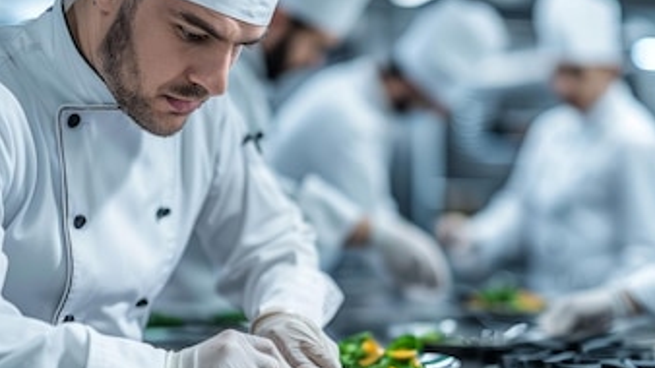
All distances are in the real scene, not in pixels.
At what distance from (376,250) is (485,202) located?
2.23m

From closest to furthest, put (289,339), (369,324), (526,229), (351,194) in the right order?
1. (289,339)
2. (369,324)
3. (351,194)
4. (526,229)

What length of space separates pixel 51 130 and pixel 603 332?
167cm

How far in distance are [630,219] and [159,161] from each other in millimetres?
3030

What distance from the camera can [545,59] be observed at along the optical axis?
20.0ft

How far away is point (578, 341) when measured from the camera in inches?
105

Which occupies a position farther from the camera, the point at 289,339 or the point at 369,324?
the point at 369,324

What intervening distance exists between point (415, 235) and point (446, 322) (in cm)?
100

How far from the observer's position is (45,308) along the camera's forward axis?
2.05m

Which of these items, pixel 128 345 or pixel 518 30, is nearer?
pixel 128 345

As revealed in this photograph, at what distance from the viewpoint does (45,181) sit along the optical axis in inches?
78.9

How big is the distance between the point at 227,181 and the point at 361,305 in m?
1.70

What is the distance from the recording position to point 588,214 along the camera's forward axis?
197 inches

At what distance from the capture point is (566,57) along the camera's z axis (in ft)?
16.8

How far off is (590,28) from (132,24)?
136 inches

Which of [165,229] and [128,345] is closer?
[128,345]

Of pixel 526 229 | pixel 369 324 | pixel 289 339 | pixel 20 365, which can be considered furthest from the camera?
pixel 526 229

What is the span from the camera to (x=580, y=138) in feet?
16.9

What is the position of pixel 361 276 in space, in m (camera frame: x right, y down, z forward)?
(0.17, 0.46, 5.66)

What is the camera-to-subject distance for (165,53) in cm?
198

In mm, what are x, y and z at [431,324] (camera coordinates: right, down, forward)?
(302, 410, 3281)

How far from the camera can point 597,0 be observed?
16.9 ft

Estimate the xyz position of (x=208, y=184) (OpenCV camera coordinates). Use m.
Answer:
(-0.25, 0.00, 2.41)
